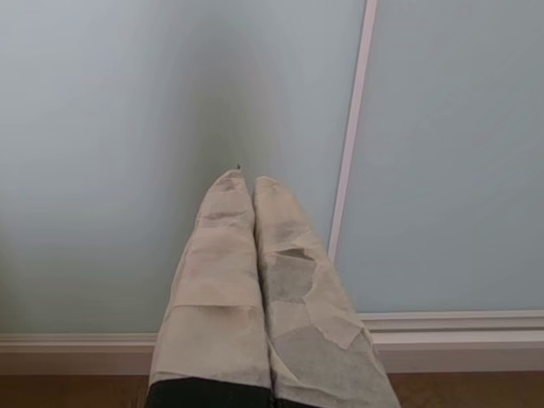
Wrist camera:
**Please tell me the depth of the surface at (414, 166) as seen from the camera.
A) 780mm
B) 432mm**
A

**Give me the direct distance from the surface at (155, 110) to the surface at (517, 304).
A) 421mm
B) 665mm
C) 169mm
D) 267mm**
B

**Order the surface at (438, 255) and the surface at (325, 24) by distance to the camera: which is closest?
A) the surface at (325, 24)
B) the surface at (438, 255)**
A

